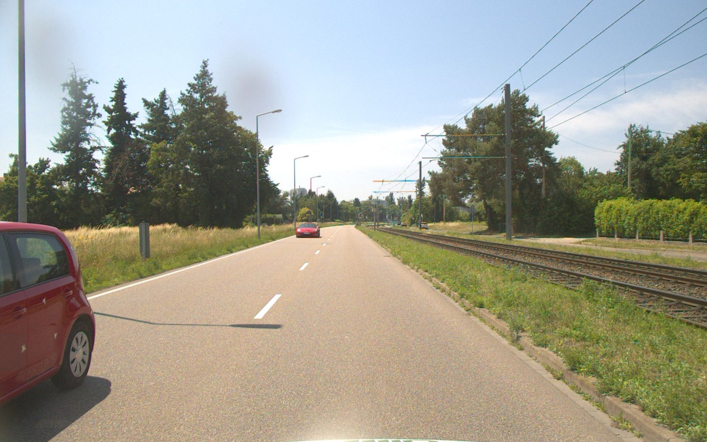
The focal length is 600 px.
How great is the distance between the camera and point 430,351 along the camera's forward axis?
7101mm

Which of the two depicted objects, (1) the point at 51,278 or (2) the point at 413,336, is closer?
(1) the point at 51,278

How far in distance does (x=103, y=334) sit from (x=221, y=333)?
2.41 metres

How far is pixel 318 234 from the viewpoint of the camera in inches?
2033

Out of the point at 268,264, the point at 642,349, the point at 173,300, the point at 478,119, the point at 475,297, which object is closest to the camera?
the point at 642,349

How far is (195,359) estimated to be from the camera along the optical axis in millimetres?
6688

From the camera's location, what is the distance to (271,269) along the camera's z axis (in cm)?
1917

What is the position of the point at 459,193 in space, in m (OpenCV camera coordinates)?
(13.63, -3.39, 77.03)

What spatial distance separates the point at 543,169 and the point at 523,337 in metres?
55.4

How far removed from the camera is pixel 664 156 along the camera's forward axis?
197 ft

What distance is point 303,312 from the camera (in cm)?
1001

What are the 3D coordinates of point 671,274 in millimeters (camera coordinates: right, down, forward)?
(9316, 1486, 17451)

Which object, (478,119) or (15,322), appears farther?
(478,119)

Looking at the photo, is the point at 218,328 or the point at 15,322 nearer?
the point at 15,322

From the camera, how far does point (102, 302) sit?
232 inches

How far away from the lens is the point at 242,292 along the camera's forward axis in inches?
506

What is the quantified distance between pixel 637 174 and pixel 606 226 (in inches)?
798

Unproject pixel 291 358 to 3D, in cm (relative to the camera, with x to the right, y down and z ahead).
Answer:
(-71, 150, 688)

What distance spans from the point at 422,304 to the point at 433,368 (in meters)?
4.77

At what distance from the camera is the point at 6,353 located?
13.9ft

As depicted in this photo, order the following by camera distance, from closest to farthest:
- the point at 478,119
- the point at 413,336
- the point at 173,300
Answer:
the point at 413,336 < the point at 173,300 < the point at 478,119

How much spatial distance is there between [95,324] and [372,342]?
11.2 ft

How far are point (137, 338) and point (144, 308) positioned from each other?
2.70 metres
